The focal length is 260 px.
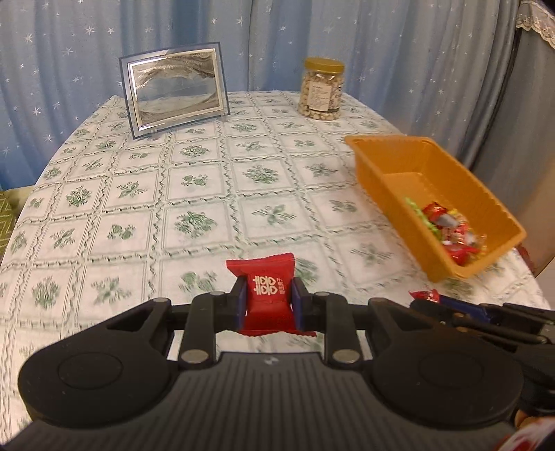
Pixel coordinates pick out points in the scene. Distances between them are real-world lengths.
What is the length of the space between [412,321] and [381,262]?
229 mm

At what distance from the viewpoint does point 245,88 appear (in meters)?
0.718

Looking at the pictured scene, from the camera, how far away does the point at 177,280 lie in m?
0.255

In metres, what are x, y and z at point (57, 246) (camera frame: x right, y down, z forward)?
(-0.291, 0.037, 0.264)

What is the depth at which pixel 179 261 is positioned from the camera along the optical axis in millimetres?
274

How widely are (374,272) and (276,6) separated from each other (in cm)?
75.6

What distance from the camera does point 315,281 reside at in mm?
268

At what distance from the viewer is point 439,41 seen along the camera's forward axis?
708 millimetres

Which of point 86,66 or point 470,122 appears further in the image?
point 470,122

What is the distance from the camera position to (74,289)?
0.743ft

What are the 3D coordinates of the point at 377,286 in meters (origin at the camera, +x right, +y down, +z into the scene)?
(0.118, 0.074, 0.264)

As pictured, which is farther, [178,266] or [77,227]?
[77,227]

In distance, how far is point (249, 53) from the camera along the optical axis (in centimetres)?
65.3

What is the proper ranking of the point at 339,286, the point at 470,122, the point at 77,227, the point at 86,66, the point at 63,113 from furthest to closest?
the point at 470,122 > the point at 63,113 > the point at 86,66 > the point at 77,227 > the point at 339,286

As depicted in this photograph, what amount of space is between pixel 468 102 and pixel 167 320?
56.38 inches

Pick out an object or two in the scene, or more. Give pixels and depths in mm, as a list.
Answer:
- red flat candy packet [268, 295]: 140 mm
- orange tray [392, 141]: 394 mm
- worktop [146, 194]: 348 mm

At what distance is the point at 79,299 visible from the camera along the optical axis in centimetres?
22.0

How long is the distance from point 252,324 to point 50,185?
0.467m
